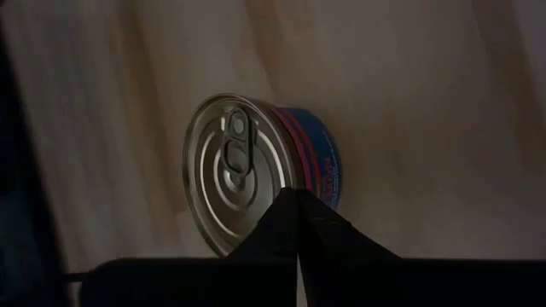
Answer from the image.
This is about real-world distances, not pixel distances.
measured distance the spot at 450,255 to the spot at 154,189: 25.6 centimetres
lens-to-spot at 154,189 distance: 27.9 centimetres
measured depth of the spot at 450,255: 16.5 centimetres
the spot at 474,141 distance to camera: 15.4 centimetres
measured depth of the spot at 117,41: 28.0 centimetres
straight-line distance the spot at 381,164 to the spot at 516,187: 7.0 centimetres
